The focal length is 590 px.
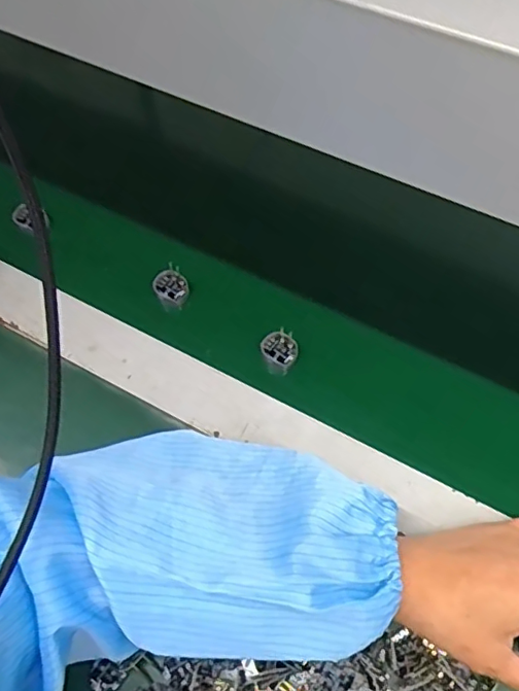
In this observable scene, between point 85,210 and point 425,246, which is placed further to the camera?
point 425,246

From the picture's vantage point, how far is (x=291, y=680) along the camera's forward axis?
0.330 m

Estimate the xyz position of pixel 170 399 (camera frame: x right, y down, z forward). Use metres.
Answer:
(-0.068, 0.041, 0.450)

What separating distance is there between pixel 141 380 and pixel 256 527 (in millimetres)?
173

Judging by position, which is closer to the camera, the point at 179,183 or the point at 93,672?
the point at 93,672

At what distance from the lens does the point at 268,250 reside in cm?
70.8

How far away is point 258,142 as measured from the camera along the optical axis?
60.4 cm

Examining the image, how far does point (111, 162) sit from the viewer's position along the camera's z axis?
0.463 meters

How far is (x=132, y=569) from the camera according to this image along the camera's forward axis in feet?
0.999

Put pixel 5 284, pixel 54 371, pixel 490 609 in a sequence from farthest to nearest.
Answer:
pixel 5 284 > pixel 490 609 > pixel 54 371

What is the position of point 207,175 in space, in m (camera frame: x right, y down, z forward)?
(-0.049, -0.161, 0.575)

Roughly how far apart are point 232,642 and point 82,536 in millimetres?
100

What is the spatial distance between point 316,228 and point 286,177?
98 mm

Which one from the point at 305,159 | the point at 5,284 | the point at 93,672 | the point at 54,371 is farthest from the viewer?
the point at 305,159

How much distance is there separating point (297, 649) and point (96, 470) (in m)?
0.158

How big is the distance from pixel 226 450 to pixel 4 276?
261mm

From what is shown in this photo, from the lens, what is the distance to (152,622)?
31.2 centimetres

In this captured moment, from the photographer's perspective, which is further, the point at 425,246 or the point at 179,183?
the point at 425,246

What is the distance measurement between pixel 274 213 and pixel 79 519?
449mm

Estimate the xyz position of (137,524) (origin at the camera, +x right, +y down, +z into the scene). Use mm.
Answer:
(-68, 100, 327)

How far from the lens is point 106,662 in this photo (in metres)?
0.364

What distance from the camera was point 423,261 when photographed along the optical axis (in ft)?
2.876

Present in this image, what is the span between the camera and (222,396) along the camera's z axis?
0.443 meters
